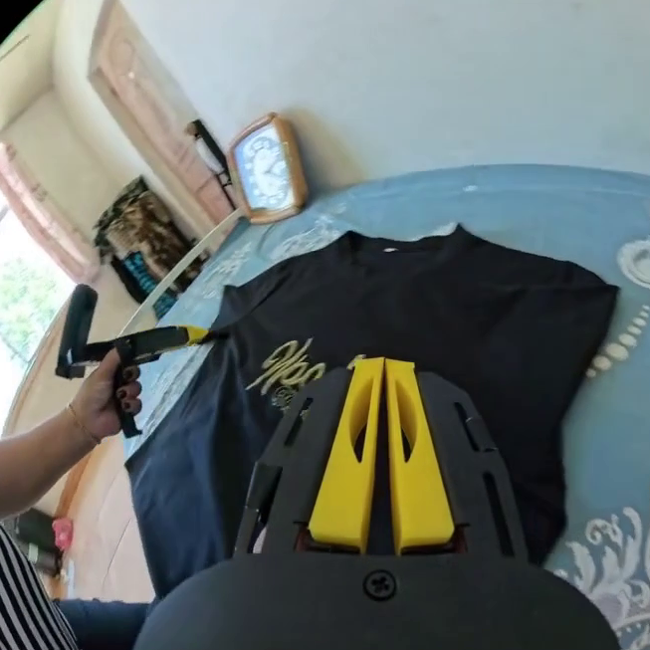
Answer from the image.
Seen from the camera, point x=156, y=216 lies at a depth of 81 inches.
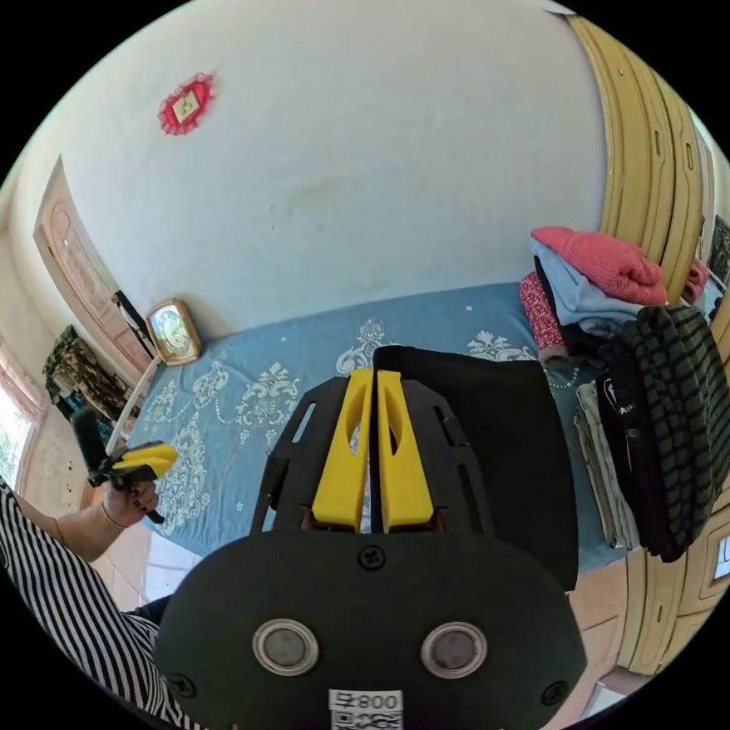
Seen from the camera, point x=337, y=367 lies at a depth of 31 inches.
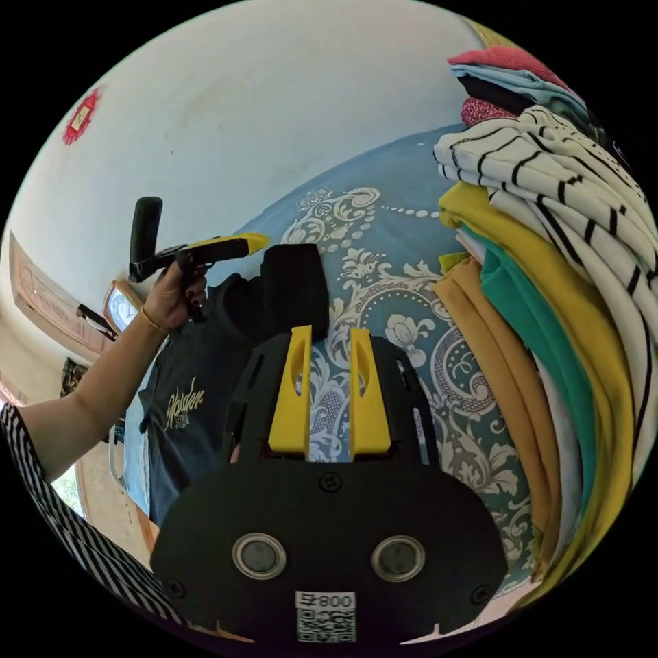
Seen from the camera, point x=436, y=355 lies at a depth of 6 inches.
